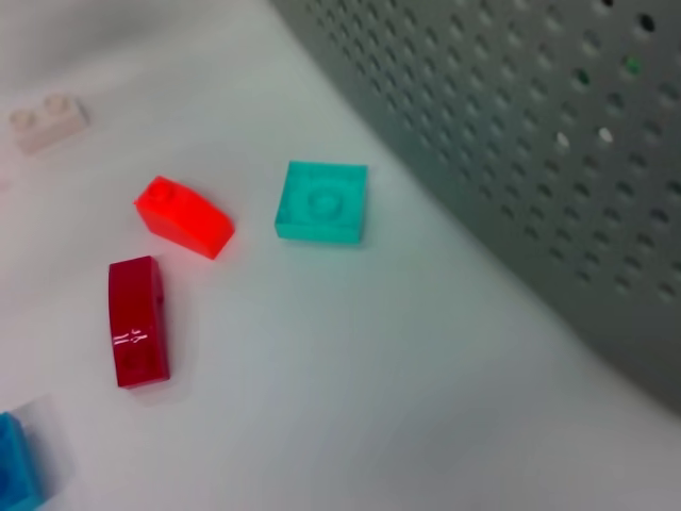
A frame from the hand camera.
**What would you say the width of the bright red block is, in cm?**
2.1

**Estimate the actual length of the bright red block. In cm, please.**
3.5

